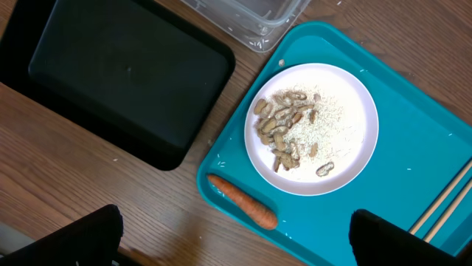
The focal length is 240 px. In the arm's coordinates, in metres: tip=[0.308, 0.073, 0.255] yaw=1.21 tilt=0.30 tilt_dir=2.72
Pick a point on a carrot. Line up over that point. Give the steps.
Carrot: pixel (258, 211)
Spot straight below the gripper: (233, 129)
Gap right in the picture: about 0.036 m
Gap up in the picture: about -0.119 m
Picture right, in the arm's axes = (cos(yaw), sin(yaw)) = (cos(1.21), sin(1.21)) = (0.353, 0.936)
Picture up, in the arm's axes = (-sin(yaw), cos(yaw)) = (-0.936, 0.353)
Move = gap right * picture right + gap up * picture up = 0.036 * (0.353, 0.936) + (-0.119) * (-0.936, 0.353) = (0.124, -0.008) m
New position = tip + move = (0.308, 0.073) + (0.124, -0.008) = (0.432, 0.065) m
Distance to move = sqrt(0.124^2 + (-0.008)^2) = 0.124 m
Lined up to begin with (within 0.02 m)? 0.124 >= 0.02, so no
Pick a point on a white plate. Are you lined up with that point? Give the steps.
White plate: pixel (305, 73)
Spot straight below the gripper: (233, 129)
Gap right in the picture: about 0.099 m
Gap up in the picture: about 0.079 m
Picture right, in the arm's axes = (cos(yaw), sin(yaw)) = (cos(1.21), sin(1.21)) = (0.353, 0.936)
Picture up, in the arm's axes = (-sin(yaw), cos(yaw)) = (-0.936, 0.353)
Move = gap right * picture right + gap up * picture up = 0.099 * (0.353, 0.936) + 0.079 * (-0.936, 0.353) = (-0.039, 0.121) m
New position = tip + move = (0.308, 0.073) + (-0.039, 0.121) = (0.269, 0.194) m
Distance to move = sqrt((-0.039)^2 + 0.121^2) = 0.127 m
Lined up (within 0.02 m)? 0.127 >= 0.02, so no
